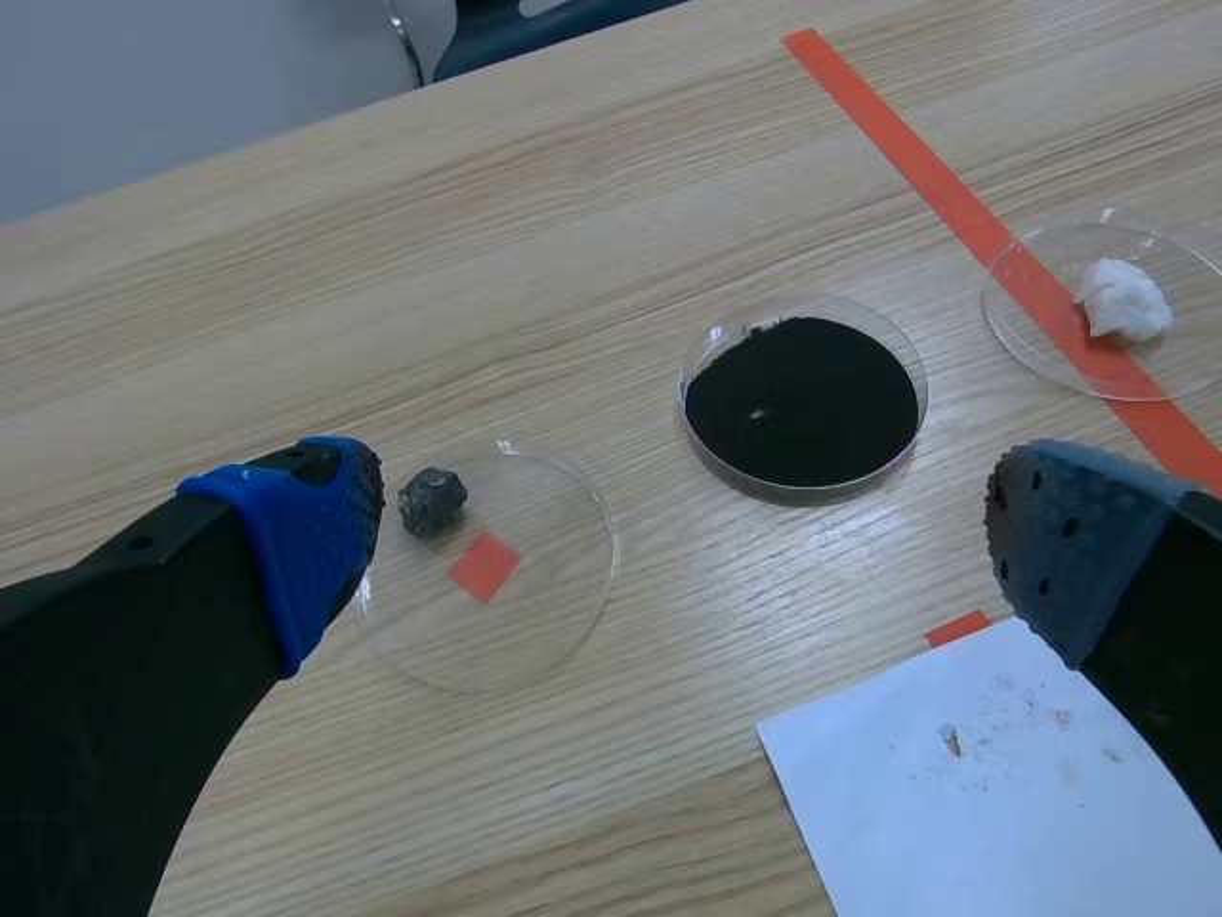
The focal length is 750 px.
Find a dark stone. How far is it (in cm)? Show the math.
Pixel: (434, 497)
Endpoints: (401, 523), (463, 482)
Size in the image = √((463 − 401)² + (523 − 482)²) = 74 px
Actual size ≈ 2.6 cm
Distance from the camera = focal length × actual size ÷ size in the image = 750 × 2.6 ÷ 74 = 26.4 cm
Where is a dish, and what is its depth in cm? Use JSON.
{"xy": [564, 545], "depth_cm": 26.2}
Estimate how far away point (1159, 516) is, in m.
0.076
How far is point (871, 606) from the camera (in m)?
0.238
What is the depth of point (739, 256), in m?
0.323
